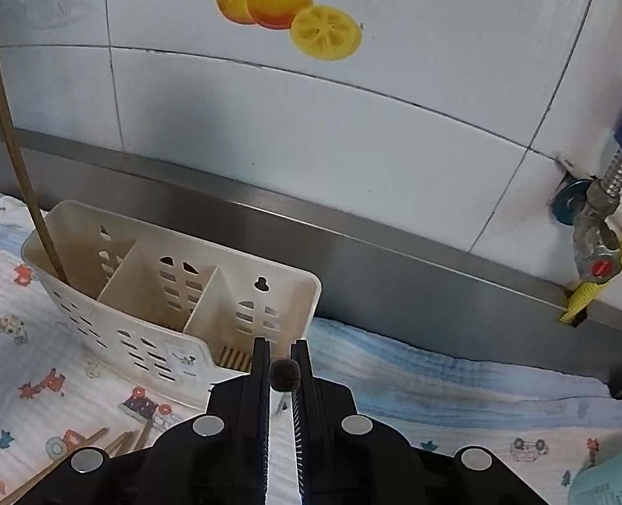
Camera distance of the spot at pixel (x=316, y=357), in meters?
0.351
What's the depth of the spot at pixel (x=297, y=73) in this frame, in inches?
9.8
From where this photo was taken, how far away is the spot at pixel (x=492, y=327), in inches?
13.2
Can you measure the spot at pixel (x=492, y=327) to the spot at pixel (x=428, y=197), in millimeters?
144
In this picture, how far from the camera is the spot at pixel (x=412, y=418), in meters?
0.325
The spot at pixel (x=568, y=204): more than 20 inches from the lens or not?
no
